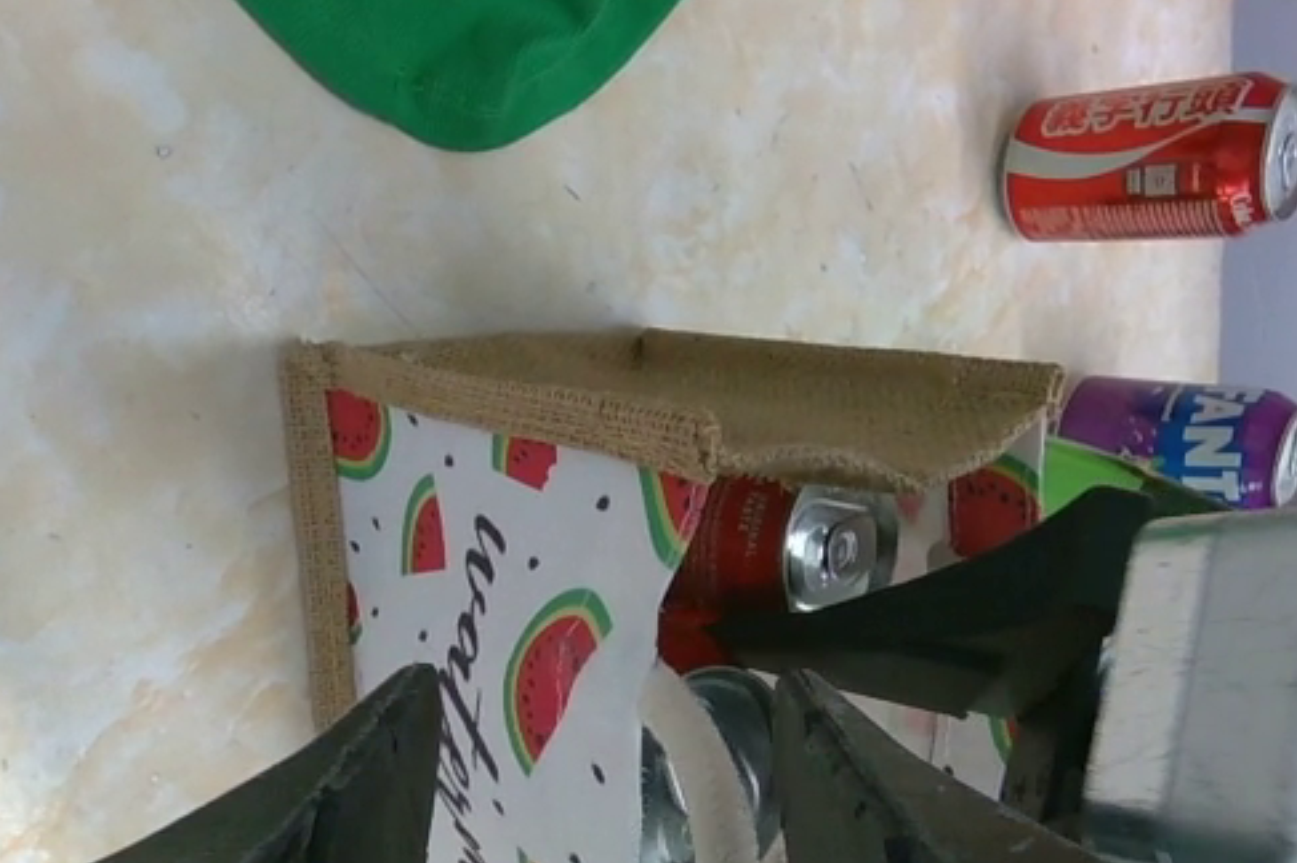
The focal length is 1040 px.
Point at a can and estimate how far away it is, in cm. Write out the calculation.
Location: (1202, 155)
Endpoints: (1157, 87), (1162, 238)
Span in pixels = √((1162 − 1157)² + (238 − 87)²) = 151 px
Real span ≈ 6.3 cm
Depth = focal length × real span / span in pixels = 1040 × 6.3 / 151 = 43.4 cm
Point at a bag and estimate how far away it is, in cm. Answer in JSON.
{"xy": [496, 488], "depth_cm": 22.5}
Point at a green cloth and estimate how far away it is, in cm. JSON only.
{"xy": [462, 30], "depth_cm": 28.6}
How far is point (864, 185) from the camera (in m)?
0.43
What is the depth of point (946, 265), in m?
0.48
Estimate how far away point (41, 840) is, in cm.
27.0
